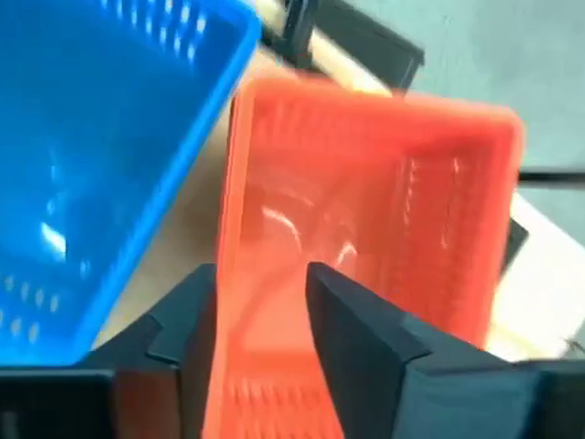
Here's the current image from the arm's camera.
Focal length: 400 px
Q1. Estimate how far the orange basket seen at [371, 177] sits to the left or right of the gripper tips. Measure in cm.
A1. Right: 6.9 centimetres.

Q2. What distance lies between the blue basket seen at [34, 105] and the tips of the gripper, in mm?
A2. 169 millimetres.

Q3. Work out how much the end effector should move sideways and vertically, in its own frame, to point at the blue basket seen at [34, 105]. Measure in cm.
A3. Left: 11.5 centimetres, up: 3.9 centimetres.

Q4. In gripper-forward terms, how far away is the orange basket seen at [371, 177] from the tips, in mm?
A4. 132 millimetres.

